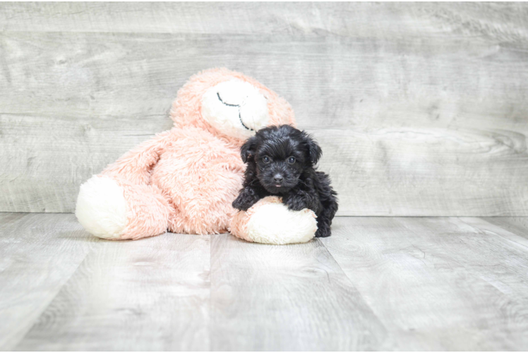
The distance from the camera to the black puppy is 1.064 m.
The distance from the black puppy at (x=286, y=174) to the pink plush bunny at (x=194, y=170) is 0.187 m.
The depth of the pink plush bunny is 1.183 m.
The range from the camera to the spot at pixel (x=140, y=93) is 1.336 m.
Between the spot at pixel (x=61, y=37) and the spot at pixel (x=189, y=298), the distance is 0.631 m.
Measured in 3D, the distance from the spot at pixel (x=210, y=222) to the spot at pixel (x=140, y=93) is 0.310 m.
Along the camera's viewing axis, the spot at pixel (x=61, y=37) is 1.314 m out.
